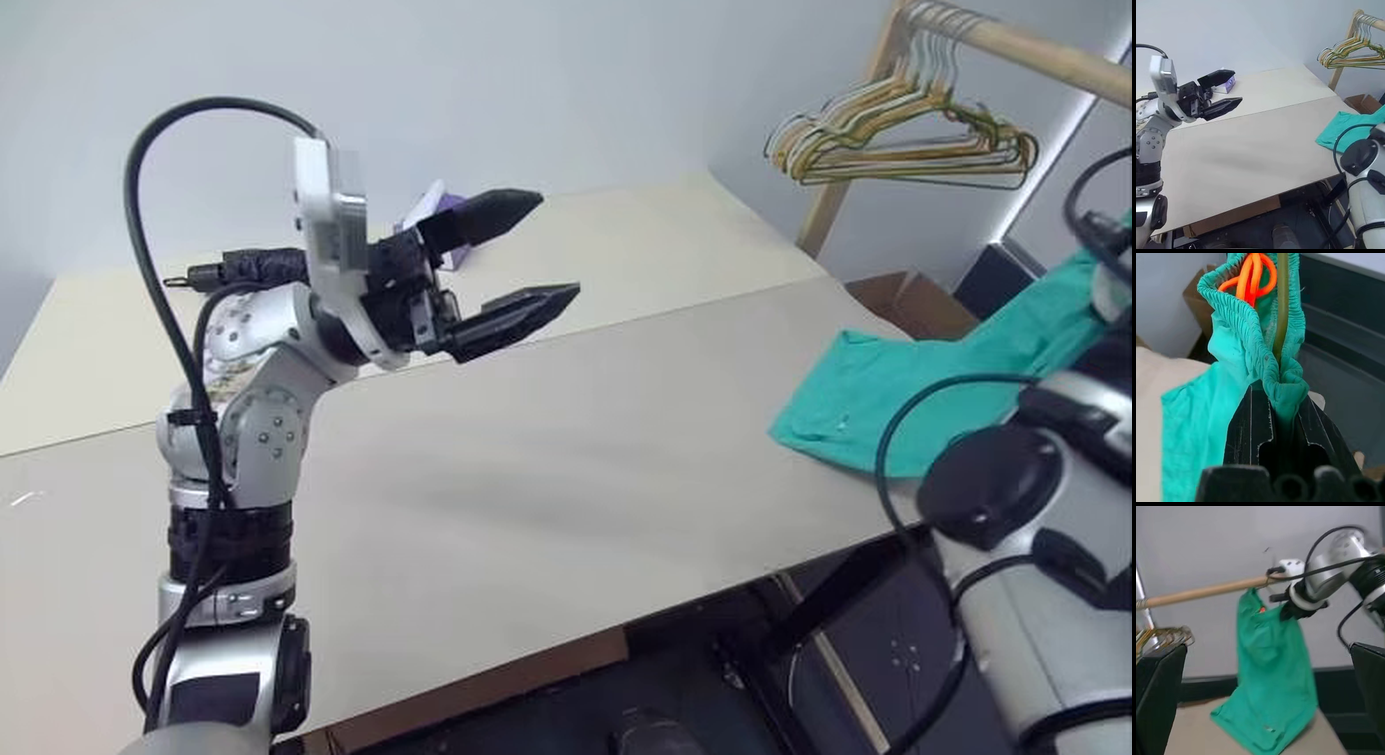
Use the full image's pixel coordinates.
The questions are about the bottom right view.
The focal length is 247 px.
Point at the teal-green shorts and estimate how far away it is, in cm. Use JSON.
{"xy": [1272, 680], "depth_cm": 57.4}
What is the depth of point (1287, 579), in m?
0.448
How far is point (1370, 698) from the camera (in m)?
0.090
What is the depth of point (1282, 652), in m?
0.549
